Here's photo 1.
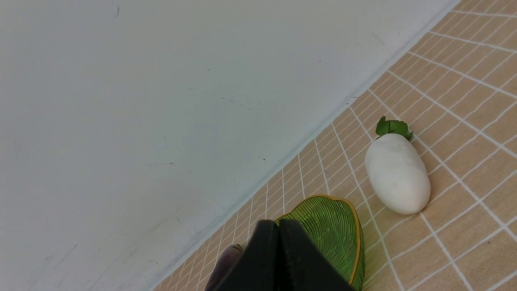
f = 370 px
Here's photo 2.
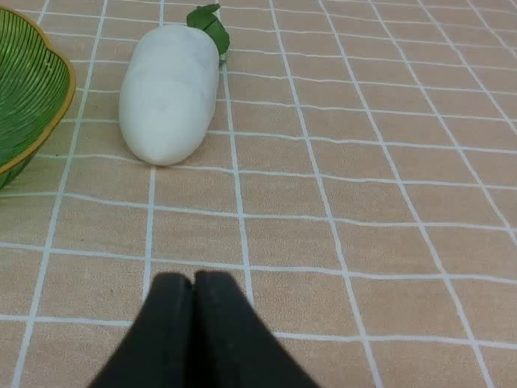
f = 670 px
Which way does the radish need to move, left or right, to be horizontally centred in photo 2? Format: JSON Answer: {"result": "right"}
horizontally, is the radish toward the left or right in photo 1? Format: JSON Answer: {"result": "right"}
